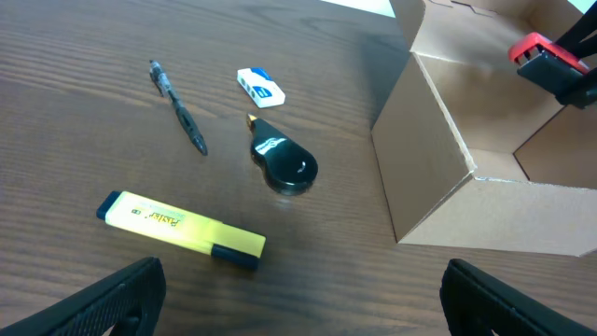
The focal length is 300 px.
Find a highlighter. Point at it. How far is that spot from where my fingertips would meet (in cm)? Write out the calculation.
Where the fingertips would meet: at (298, 276), depth ≈ 9.5 cm
Highlighter: at (129, 211), depth ≈ 20.6 cm
Forward = object depth − fingertip depth = 20.6 − 9.5 = 11.1 cm
Right of the fingertips ≈ -11.7 cm
Down from the fingertips ≈ -0.4 cm
Distance = √(forward² + right² + down²) = √(11.1² + (-11.7)² + (-0.4)²) = 16.1 cm
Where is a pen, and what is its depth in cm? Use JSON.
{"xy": [156, 73], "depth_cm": 30.9}
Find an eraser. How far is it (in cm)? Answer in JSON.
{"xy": [264, 91], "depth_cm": 31.5}
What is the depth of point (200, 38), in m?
0.379
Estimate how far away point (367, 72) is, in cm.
41.8
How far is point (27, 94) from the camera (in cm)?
26.6
